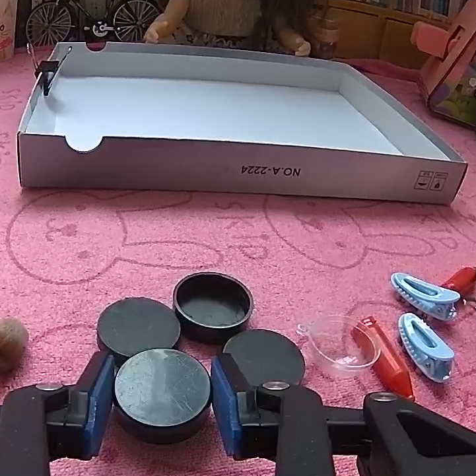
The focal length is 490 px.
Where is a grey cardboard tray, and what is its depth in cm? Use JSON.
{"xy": [156, 117], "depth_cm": 38.8}
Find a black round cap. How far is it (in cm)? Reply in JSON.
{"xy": [160, 388], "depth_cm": 15.0}
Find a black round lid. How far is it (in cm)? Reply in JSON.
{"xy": [134, 325], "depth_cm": 19.8}
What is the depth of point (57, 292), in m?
0.221
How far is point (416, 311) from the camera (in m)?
0.231
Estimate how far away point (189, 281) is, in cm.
21.7
